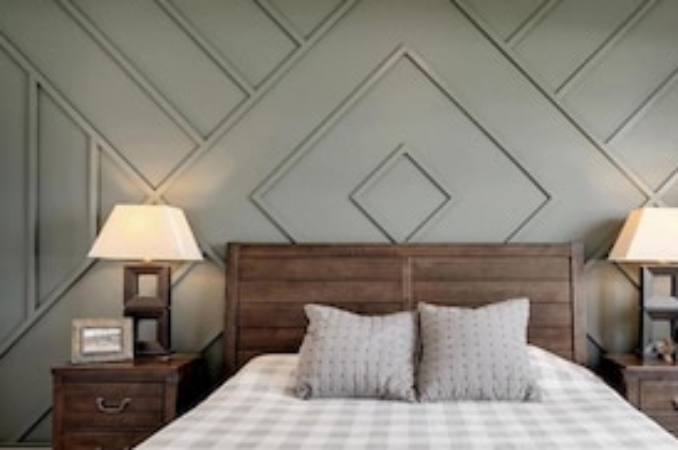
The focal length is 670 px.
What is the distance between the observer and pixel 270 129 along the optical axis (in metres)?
3.58

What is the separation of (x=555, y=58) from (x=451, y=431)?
2.16m

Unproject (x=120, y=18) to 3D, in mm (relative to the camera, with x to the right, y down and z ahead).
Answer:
(-1103, -1070, 3685)

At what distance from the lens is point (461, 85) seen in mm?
3461

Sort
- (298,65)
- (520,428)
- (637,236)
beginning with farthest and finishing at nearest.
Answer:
(298,65)
(637,236)
(520,428)

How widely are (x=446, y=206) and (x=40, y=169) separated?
6.99 feet

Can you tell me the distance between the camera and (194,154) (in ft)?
11.9

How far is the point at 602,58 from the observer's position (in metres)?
3.38

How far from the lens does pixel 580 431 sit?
202 cm

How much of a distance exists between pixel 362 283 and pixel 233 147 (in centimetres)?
99

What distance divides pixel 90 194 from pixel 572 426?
8.98ft

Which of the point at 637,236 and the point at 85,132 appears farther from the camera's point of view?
the point at 85,132

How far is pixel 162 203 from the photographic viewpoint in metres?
3.62

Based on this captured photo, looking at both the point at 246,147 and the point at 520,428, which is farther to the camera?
the point at 246,147

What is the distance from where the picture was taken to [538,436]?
2007 mm

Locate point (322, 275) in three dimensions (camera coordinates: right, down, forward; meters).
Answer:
(-0.06, 0.26, 3.41)

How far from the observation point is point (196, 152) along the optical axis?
11.9 feet

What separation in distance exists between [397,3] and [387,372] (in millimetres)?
1943

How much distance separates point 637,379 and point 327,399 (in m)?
1.40

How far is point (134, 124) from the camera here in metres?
3.68

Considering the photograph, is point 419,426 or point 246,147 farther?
point 246,147

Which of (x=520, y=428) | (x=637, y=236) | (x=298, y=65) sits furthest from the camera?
(x=298, y=65)

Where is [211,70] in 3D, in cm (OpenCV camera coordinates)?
(-63, -80, 362)
